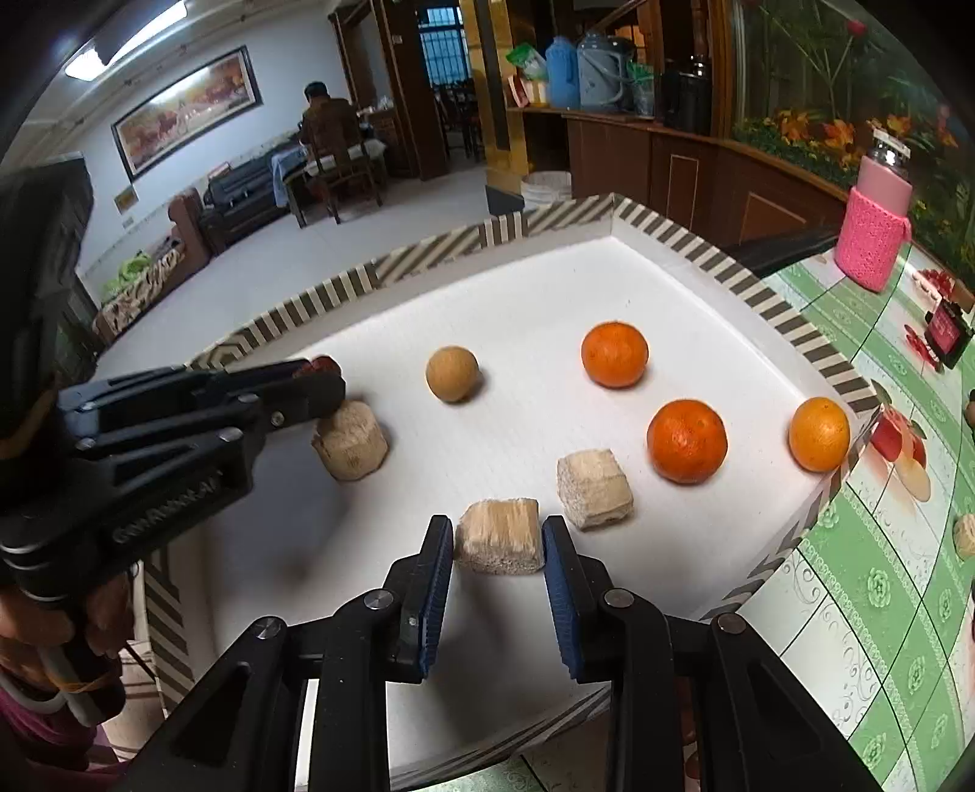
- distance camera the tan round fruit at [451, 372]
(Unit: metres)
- 0.158 m.
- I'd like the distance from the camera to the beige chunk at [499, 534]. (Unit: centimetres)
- 10.9 cm.
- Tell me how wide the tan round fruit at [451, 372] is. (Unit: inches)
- 0.9 in.
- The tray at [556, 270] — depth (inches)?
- 8.8 in.
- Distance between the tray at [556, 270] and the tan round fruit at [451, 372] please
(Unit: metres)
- 0.118 m.
